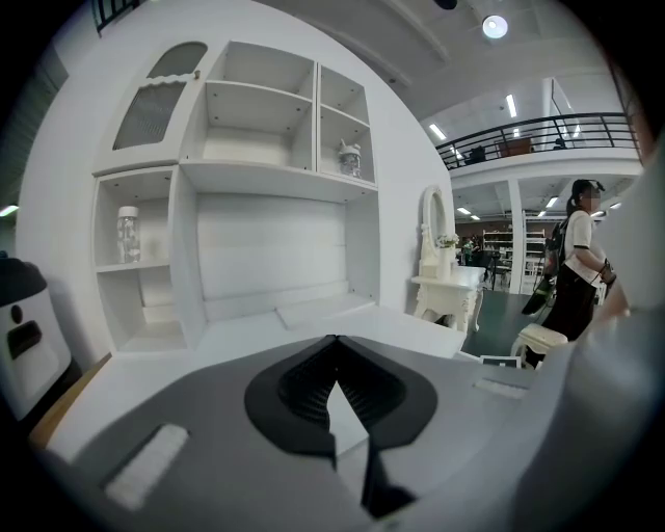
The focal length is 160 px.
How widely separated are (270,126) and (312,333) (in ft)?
2.75

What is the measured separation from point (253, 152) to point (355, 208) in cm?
53.1

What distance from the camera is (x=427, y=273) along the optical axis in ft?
3.69

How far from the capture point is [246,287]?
0.59 m

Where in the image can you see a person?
(577,260)

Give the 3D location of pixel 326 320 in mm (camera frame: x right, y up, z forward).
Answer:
(-29, -204, 551)

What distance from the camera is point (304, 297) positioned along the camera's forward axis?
2.326 ft

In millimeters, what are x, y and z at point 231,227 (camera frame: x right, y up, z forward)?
(-403, 147, 536)

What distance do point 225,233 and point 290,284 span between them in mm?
342

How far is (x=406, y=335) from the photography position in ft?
1.40

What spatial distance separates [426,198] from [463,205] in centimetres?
538.7

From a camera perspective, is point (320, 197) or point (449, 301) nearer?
point (320, 197)

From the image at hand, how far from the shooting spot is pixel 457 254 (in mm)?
6448

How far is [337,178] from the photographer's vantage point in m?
0.50

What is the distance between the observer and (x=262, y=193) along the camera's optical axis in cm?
57.3

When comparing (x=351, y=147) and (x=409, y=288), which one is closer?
(x=351, y=147)

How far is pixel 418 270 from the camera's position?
1.27m

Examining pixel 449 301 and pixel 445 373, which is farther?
pixel 449 301
